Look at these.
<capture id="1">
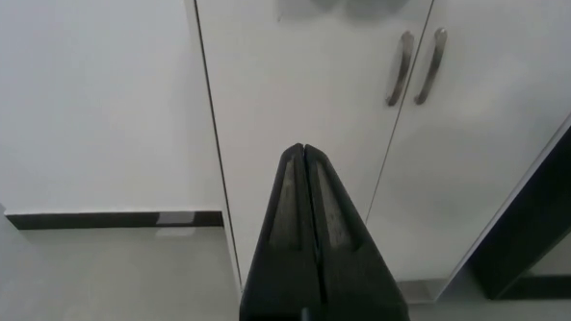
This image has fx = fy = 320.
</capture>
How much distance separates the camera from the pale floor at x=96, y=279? 64.7 cm
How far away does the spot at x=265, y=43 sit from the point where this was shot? 27.9 cm
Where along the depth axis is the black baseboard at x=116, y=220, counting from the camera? 72.2 cm
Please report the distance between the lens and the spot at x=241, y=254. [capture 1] 51.0 cm
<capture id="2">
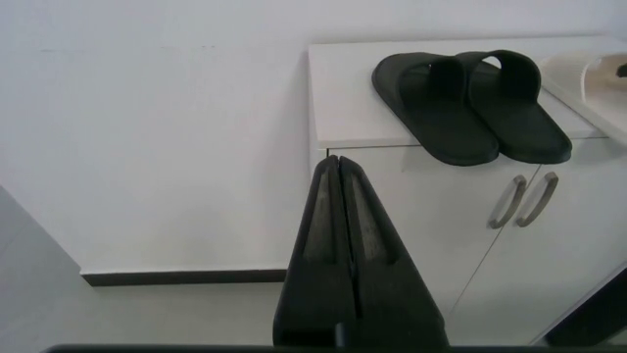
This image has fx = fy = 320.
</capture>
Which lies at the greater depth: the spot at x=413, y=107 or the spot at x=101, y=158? The spot at x=101, y=158
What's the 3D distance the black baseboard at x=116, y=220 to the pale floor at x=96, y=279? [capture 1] 13.4 cm
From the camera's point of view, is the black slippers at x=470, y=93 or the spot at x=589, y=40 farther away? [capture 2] The spot at x=589, y=40
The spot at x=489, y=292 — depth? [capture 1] 65.8 cm
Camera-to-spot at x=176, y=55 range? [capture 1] 48.4 cm
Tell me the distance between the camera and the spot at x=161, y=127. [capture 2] 47.4 cm
